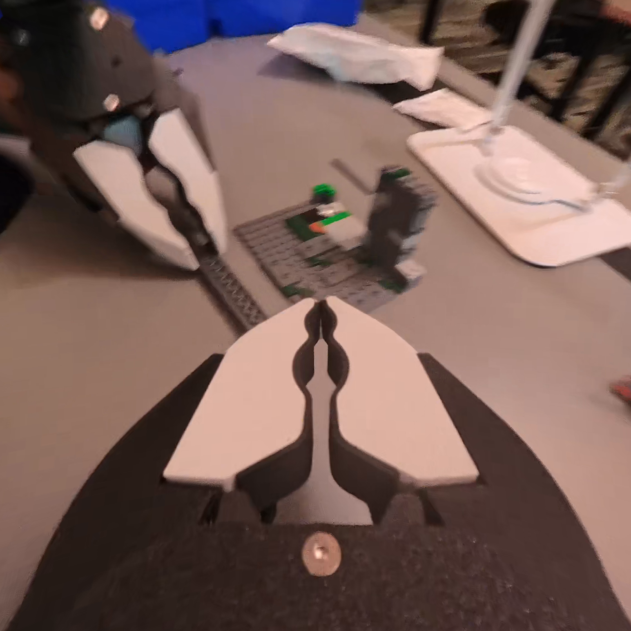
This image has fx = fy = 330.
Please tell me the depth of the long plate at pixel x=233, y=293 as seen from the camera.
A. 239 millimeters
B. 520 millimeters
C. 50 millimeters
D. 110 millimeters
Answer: A
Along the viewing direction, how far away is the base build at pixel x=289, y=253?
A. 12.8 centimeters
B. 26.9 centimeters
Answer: B
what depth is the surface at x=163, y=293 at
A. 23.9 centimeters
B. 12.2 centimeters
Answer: A
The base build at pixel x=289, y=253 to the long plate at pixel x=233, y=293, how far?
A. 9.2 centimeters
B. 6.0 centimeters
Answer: B
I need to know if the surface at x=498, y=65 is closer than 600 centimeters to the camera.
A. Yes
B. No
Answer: A
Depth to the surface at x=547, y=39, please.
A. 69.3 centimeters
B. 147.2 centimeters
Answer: B
